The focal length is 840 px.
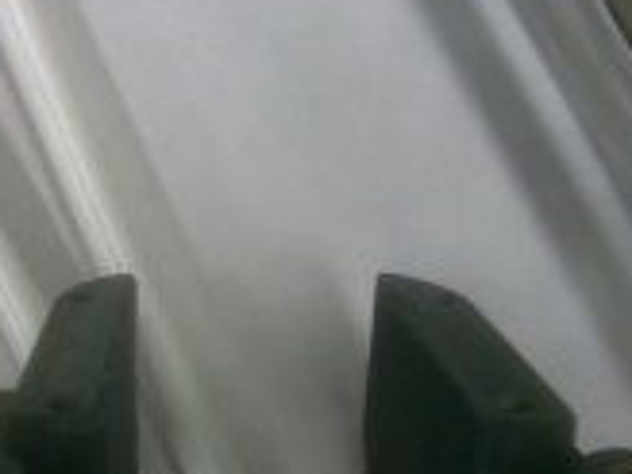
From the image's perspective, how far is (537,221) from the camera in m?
0.13

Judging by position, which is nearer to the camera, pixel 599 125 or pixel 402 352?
pixel 402 352

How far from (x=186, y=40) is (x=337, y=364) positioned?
5.2 centimetres

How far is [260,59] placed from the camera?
0.12 m

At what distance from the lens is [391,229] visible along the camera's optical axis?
124mm

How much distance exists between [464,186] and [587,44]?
27 millimetres

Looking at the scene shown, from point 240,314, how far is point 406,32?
4.7cm

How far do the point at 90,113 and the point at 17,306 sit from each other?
0.03 meters

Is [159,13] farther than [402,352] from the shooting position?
Yes

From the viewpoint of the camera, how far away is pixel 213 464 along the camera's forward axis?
0.381 feet

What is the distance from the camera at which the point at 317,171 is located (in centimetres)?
12.3

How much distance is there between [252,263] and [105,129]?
0.03m

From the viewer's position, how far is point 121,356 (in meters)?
0.08

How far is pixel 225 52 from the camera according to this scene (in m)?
0.12

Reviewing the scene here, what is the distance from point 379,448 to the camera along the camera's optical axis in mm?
92

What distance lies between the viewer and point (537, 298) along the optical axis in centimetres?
12.5

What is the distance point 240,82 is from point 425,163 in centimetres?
2.9

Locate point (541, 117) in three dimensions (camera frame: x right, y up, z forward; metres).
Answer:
(0.031, 0.017, 0.128)

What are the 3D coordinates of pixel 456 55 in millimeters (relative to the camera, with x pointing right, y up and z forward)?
(19, 26, 127)

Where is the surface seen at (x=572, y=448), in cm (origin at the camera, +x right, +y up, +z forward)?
(2.1, -1.7, 7.2)
